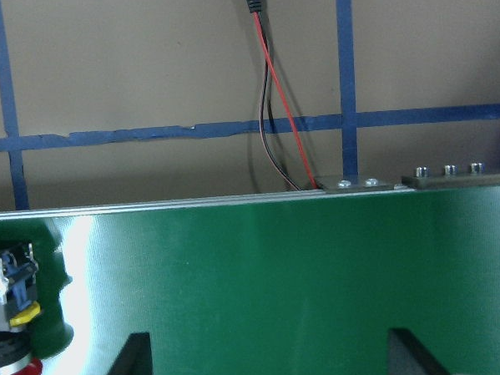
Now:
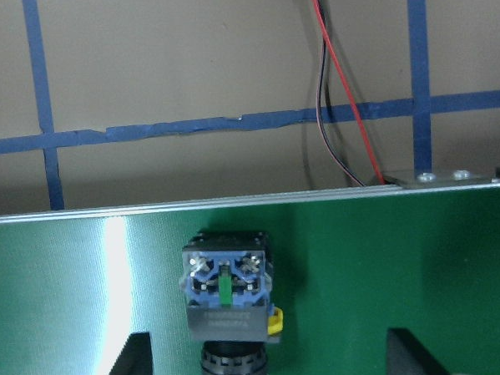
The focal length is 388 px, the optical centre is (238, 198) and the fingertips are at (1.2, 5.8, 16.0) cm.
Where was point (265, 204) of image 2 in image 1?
[213, 207]
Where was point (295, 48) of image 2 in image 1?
[242, 66]
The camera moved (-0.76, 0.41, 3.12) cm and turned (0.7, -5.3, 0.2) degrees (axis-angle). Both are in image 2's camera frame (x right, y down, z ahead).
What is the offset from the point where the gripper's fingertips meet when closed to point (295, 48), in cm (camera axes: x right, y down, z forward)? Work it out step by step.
Match in image 1: (242, 66)
Lens distortion: small
Without the rotation = (242, 66) rotated by (-0.7, 5.3, -0.2) degrees = (277, 71)
Disparity in y = 71 - 48 = 23 px
Pixels from centre = 71 - 198 = -127 px
Depth = (focal length * move down - pixels from centre * move ahead) / disparity = (388 * 0.41 - (-127) * 3.12) / 23 = (159.08 - (-396.24)) / 23 = 555.32 / 23 = 24.1 cm
Right of the camera = (x - centre x) * depth / focal length = (295 - 238) * 24.1 / 388 = 3.5 cm
Down from the camera = (y - centre y) * depth / focal length = (48 - 198) * 24.1 / 388 = -9.3 cm
Offset = (right, down, depth) - fingertips = (3.5, -9.3, 24.1) - (1.2, 5.8, 16.0) = (2.3, -15.1, 8.1) cm
Between the fingers? no
